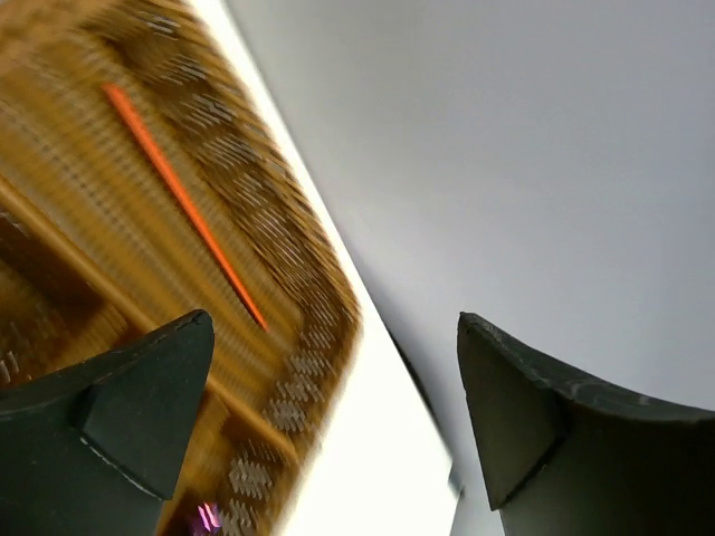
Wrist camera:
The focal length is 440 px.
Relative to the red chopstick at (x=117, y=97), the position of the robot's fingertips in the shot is lower.
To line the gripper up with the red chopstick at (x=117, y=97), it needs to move 12.2 centimeters to the left.
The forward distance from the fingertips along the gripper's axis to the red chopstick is 14.1 centimeters.
